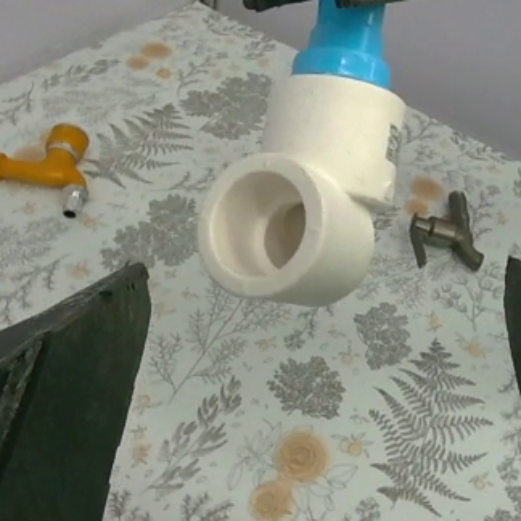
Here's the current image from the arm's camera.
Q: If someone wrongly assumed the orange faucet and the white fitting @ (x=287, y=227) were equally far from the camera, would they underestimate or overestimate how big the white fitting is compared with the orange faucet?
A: overestimate
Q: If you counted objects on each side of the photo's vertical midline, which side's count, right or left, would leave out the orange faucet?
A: right
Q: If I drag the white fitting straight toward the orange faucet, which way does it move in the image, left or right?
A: left
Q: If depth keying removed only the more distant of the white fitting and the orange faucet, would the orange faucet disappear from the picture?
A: yes
